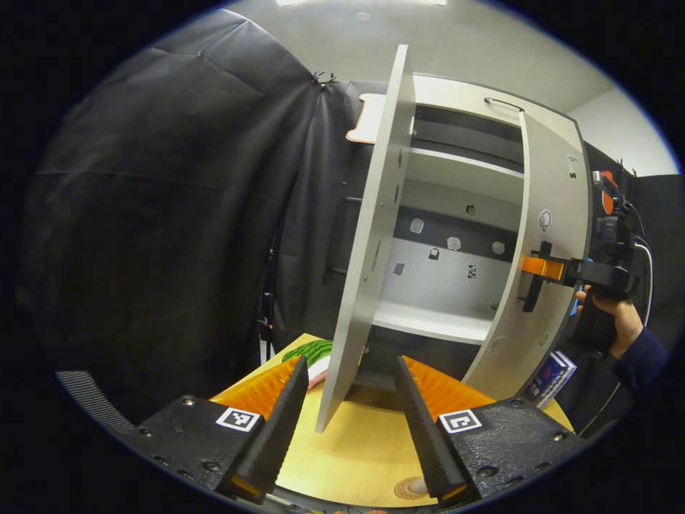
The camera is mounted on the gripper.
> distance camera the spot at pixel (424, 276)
72.3cm.
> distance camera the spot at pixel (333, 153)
77.9cm.
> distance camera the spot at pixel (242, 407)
7.3cm.
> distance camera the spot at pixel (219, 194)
50.4cm.
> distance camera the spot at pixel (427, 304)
72.5cm.
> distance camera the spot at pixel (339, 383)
28.3cm.
